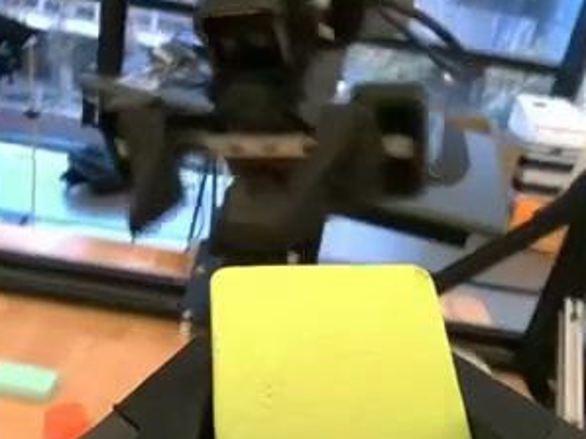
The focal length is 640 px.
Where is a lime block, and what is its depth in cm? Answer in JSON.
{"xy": [339, 376], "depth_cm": 8.1}
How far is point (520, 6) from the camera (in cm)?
330.4
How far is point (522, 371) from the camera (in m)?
0.769
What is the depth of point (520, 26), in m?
3.348
